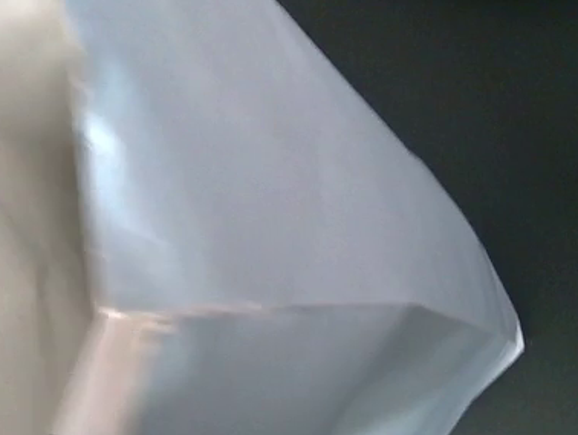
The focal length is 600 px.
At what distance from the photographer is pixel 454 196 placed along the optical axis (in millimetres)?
321

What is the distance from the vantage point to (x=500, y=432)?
282mm

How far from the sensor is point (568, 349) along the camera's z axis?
28.1 centimetres

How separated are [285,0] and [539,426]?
0.293 metres

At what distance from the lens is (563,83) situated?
1.038 ft

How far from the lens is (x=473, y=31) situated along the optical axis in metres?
0.343

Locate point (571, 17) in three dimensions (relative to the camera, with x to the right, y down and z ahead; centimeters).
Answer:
(15.1, -10.7, 32.4)

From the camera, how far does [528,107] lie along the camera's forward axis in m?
0.320

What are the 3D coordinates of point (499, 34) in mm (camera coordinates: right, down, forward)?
(117, -101, 337)

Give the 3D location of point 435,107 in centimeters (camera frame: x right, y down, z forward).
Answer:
(8.2, -6.1, 33.9)

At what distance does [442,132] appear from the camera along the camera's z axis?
33.4 centimetres

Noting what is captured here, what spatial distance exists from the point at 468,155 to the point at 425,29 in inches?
3.24

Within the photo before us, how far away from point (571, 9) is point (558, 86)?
0.145 ft

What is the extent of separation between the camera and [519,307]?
0.294m

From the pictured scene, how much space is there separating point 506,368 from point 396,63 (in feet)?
0.598

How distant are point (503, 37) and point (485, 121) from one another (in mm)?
50

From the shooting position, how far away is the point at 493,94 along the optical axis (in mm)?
329
